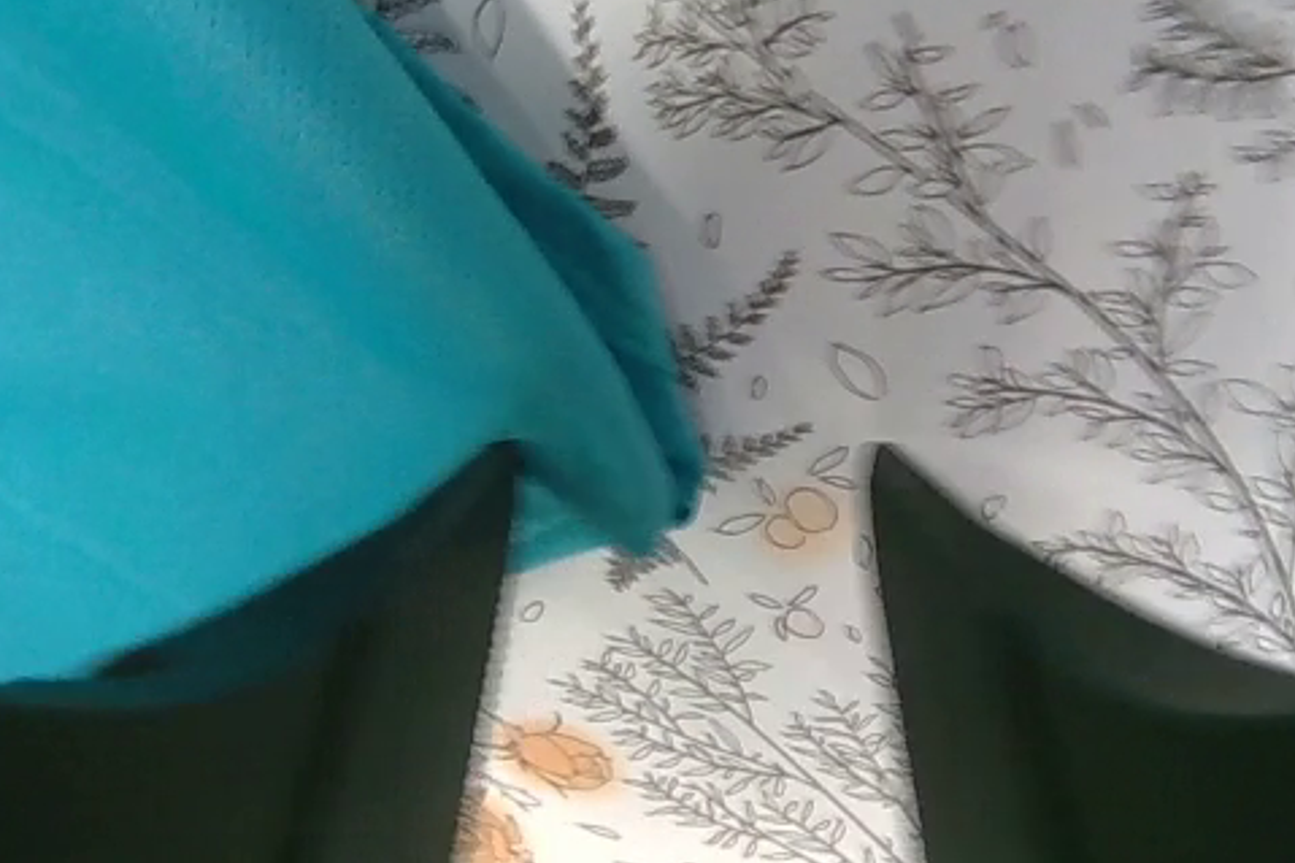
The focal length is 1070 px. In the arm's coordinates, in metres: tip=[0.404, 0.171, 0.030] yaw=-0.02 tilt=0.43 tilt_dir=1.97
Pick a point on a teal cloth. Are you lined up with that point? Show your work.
Teal cloth: pixel (196, 280)
Going straight down, the gripper lands at: (707, 408)
Offset right in the picture ≈ -0.073 m
Offset up in the picture ≈ 0.021 m
Picture right, in the arm's axes = (cos(yaw), sin(yaw)) = (cos(-0.02), sin(-0.02)) = (1.000, -0.020)
Picture up, in the arm's axes = (-sin(yaw), cos(yaw)) = (0.020, 1.000)
Move = offset right × picture right + offset up × picture up = -0.073 × (1.000, -0.020) + 0.021 × (0.020, 1.000) = (-0.073, 0.022) m
Goal = tip + move = (0.404, 0.171) + (-0.073, 0.022) = (0.331, 0.193) m
Length of the move = √((-0.073)² + 0.022²) = 0.076 m
Lined up (within 0.02 m)? 0.076 ≥ 0.02, so no
